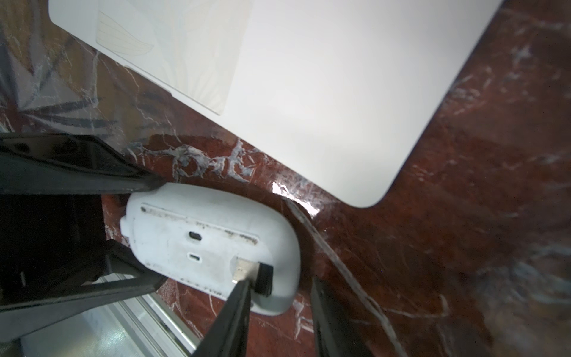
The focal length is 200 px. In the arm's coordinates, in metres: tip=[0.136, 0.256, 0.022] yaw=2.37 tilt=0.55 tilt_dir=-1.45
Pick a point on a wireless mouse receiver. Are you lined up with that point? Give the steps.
Wireless mouse receiver: at (253, 273)
Going straight down, the gripper lands at: (282, 290)
Offset right in the image ~ -0.011 m
Offset up in the image ~ 0.009 m
Image right, in the arm's axes = (cos(yaw), sin(yaw)) = (cos(2.37), sin(2.37)) = (-0.717, 0.697)
Image up, in the arm's axes = (-sin(yaw), cos(yaw)) = (-0.697, -0.717)
Move = offset right * image right + offset up * image up = -0.011 * (-0.717, 0.697) + 0.009 * (-0.697, -0.717) = (0.002, -0.014) m
Target = tip + move = (0.136, 0.256) + (0.002, -0.014) = (0.138, 0.242) m
Distance to move = sqrt(0.002**2 + (-0.014)**2) = 0.014 m
Lined up (within 0.02 m)? 0.014 < 0.02, so yes
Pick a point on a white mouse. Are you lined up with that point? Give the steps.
White mouse: at (201, 244)
Going straight down, the gripper lands at: (282, 290)
Offset right in the image ~ -0.040 m
Offset up in the image ~ 0.017 m
Image right, in the arm's axes = (cos(yaw), sin(yaw)) = (cos(2.37), sin(2.37)) = (-0.717, 0.697)
Image up, in the arm's axes = (-sin(yaw), cos(yaw)) = (-0.697, -0.717)
Move = offset right * image right + offset up * image up = -0.040 * (-0.717, 0.697) + 0.017 * (-0.697, -0.717) = (0.017, -0.040) m
Target = tip + move = (0.136, 0.256) + (0.017, -0.040) = (0.153, 0.216) m
Distance to move = sqrt(0.017**2 + (-0.040)**2) = 0.043 m
Lined up (within 0.02 m)? 0.043 >= 0.02, so no
